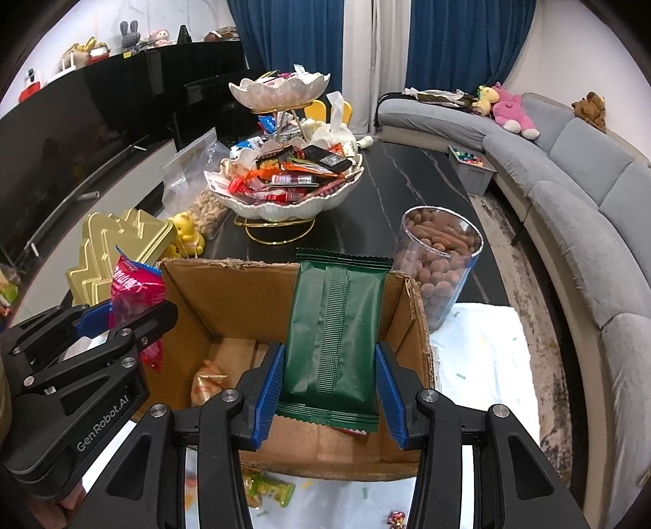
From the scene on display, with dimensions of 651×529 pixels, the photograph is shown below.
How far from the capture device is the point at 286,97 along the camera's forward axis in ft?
1.12

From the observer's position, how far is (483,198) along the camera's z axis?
132.5 cm

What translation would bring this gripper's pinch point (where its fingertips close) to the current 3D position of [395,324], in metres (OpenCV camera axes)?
(0.060, 0.004, 0.094)

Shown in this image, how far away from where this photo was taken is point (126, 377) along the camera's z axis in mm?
66

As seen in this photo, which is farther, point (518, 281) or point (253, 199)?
point (518, 281)

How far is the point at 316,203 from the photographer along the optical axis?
0.35 m

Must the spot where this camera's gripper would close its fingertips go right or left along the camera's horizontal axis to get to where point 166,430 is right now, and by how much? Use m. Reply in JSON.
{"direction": "left", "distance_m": 0.051}

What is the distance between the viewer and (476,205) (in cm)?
126.9

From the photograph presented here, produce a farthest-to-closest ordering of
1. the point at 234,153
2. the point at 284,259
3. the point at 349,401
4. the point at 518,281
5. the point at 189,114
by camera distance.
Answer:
the point at 189,114 → the point at 518,281 → the point at 234,153 → the point at 284,259 → the point at 349,401

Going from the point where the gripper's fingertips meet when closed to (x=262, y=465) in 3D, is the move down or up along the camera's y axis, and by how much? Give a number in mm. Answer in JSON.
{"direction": "down", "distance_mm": 63}

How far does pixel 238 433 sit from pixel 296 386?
1.89 inches

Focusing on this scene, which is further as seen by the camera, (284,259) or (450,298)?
(284,259)

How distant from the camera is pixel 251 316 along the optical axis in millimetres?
256

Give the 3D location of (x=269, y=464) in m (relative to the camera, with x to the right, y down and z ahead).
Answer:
(-0.032, 0.098, 0.104)

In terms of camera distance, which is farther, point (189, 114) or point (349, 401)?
point (189, 114)

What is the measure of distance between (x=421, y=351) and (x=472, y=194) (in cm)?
157.9

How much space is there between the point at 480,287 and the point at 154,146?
70.01 inches

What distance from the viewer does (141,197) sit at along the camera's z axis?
1.07 m

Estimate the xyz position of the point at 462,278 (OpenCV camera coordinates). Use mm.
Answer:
(145, -2, 246)

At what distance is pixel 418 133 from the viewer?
4.628 feet

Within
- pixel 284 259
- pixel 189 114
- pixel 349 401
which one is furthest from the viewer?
pixel 189 114

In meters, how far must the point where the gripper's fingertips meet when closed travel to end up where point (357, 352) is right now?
0.02

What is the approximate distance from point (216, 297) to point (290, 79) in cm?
35.3

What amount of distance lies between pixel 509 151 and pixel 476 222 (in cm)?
99.0

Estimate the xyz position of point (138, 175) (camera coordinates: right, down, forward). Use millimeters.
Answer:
(-1049, -578, 993)

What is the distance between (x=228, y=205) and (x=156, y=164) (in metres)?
1.26

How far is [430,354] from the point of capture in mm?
146
